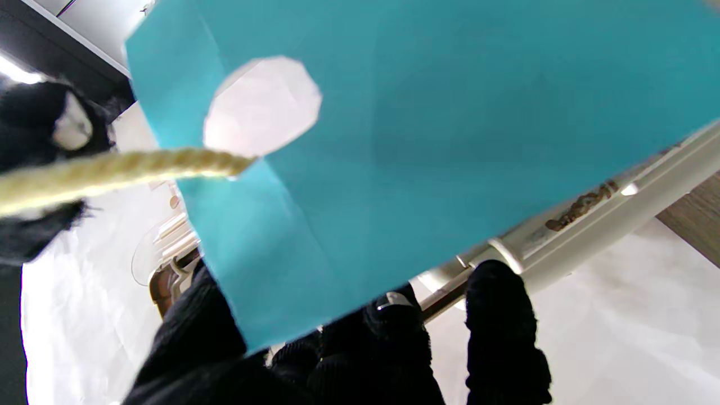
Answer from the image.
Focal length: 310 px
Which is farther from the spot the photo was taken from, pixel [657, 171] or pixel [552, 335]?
I'd go with pixel [552, 335].
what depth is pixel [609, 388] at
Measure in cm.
Somewhere near 32.7 centimeters.
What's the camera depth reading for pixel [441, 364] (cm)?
The camera is 38.8 centimeters from pixel [441, 364].
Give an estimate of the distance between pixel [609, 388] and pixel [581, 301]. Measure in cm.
Close to 9.2 centimeters.
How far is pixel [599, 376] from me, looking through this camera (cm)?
Somewhere near 33.3 centimeters.
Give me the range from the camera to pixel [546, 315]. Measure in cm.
37.2 centimeters or so.
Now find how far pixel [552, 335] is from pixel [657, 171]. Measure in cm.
My estimate is 28.0 centimeters.
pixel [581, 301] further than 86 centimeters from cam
no
